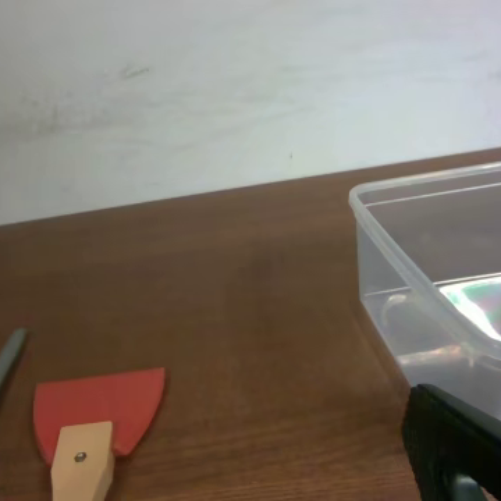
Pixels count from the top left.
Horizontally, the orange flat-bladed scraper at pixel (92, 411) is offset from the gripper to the left.
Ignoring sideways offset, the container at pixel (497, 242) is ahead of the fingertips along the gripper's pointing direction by ten inches.
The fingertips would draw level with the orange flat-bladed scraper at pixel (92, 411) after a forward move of six inches.
